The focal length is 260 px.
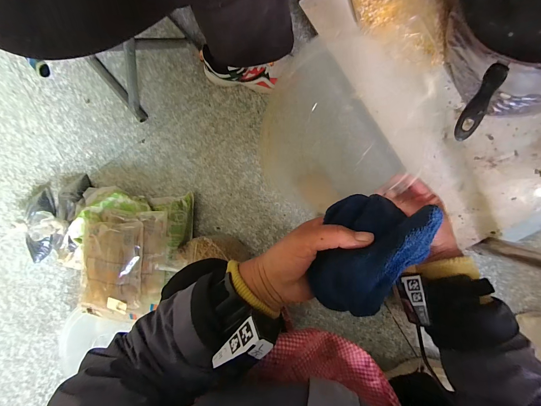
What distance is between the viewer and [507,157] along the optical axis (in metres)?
0.514

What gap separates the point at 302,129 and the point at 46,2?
0.513 metres

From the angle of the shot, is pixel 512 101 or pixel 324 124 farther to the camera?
pixel 324 124

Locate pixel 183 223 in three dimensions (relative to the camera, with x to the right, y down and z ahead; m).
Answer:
(-0.225, 0.052, 0.671)

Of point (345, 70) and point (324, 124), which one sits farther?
point (324, 124)

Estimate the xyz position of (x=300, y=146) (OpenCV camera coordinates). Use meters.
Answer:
(0.079, -0.147, 0.685)

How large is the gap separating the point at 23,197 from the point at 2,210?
8.4 cm

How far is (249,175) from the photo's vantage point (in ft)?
2.309

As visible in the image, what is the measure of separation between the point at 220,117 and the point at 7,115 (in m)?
0.701

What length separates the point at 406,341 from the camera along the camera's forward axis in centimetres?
66.2

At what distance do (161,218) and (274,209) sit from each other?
0.284 meters

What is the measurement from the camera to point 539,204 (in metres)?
0.509

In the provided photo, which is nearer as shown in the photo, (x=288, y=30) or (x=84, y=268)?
(x=288, y=30)

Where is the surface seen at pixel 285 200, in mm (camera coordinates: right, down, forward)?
(39, -7, 700)

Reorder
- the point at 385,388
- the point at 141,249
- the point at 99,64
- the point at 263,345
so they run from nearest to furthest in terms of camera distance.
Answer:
the point at 263,345 → the point at 385,388 → the point at 141,249 → the point at 99,64

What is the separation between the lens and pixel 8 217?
0.823 meters

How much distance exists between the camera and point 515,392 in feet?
0.904

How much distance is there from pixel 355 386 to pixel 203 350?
34.1 cm

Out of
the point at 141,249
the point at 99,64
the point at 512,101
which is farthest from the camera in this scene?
the point at 99,64

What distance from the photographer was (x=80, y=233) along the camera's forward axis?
0.648m

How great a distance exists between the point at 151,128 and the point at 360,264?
728 mm

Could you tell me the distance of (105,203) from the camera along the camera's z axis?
646 mm

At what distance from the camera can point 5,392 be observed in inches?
33.22
